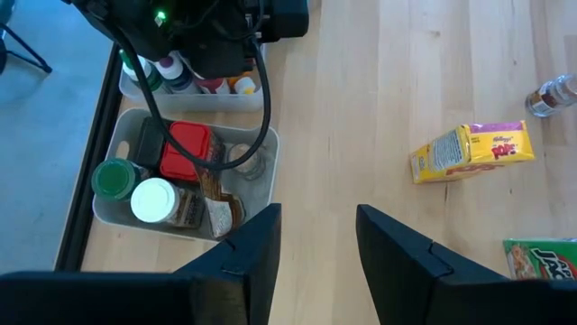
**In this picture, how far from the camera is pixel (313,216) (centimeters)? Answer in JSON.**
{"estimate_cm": 39.3}

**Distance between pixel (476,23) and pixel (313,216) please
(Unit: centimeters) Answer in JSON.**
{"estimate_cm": 39.9}

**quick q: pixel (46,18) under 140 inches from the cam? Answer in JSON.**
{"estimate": true}

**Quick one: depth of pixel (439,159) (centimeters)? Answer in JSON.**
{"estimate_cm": 32.6}

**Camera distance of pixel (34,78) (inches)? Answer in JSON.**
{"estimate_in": 54.5}

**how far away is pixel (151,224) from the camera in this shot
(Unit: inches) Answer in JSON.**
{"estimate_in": 13.7}

